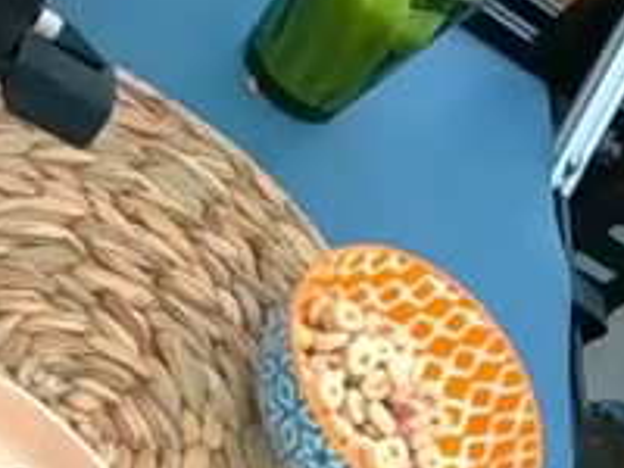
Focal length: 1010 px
<question>If I drew a straight line from the surface at <195, 48> to the surface at <553, 282>, how long would it be?</question>
<answer>24.9 cm.</answer>
<question>What's the camera-distance offset of the surface at <195, 48> beyond the surface at <288, 447>?</question>
<answer>16.4 cm.</answer>
<question>Which one is farther, camera-wise: the surface at <578, 92> or the surface at <354, 188>?</question>
<answer>The surface at <578, 92>.</answer>
<question>The surface at <188, 63> to the surface at <288, 447>, how far?</question>
<answer>22.9 cm.</answer>
<question>Give the depth of the surface at <553, 282> relative to the camera.</question>
<answer>60.4 cm.</answer>
